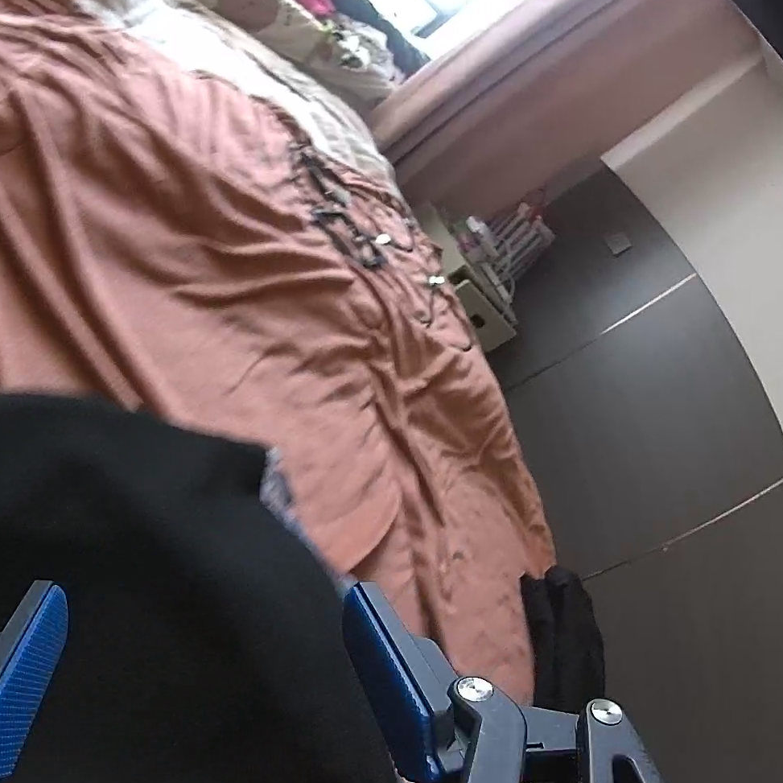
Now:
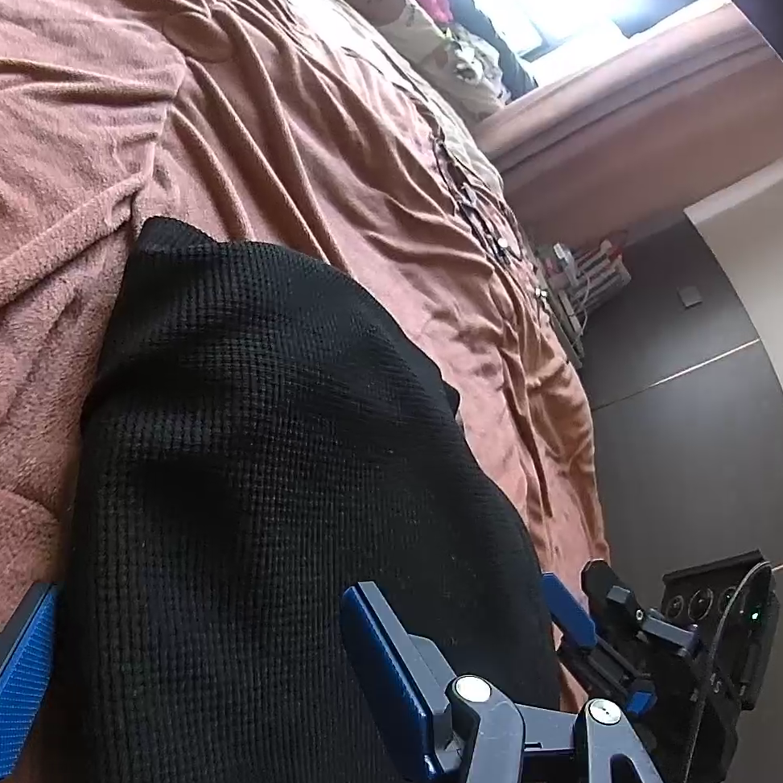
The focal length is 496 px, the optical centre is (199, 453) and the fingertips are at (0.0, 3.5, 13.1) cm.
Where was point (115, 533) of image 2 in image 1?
out of view
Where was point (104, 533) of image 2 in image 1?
out of view
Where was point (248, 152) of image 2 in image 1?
[16, 255]
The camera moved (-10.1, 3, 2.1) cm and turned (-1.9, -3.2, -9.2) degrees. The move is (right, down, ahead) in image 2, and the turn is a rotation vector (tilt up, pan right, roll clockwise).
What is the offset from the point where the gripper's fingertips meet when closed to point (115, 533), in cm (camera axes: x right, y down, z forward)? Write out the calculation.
Match in image 1: out of view, so can't triangulate
Estimated depth ≈ 11.3 cm
Right of the camera = (x - centre x) · depth / focal length = (115 - 199) · 11.3 / 496 = -1.9 cm
Down from the camera = (y - centre y) · depth / focal length = (533 - 453) · 11.3 / 496 = 1.8 cm
Offset = (right, down, depth) - fingertips = (-1.9, 1.8, 11.3) - (0.0, 3.5, 13.1) = (-1.9, -1.7, -1.8) cm
Would the fingertips close on that exact spot? no
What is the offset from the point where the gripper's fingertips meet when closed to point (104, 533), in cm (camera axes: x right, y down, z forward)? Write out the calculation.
Match in image 1: out of view, so can't triangulate
Estimated depth ≈ 11.3 cm
Right of the camera = (x - centre x) · depth / focal length = (104 - 199) · 11.3 / 496 = -2.2 cm
Down from the camera = (y - centre y) · depth / focal length = (533 - 453) · 11.3 / 496 = 1.8 cm
Offset = (right, down, depth) - fingertips = (-2.2, 1.8, 11.3) - (0.0, 3.5, 13.1) = (-2.2, -1.7, -1.8) cm
Would the fingertips close on that exact spot? no
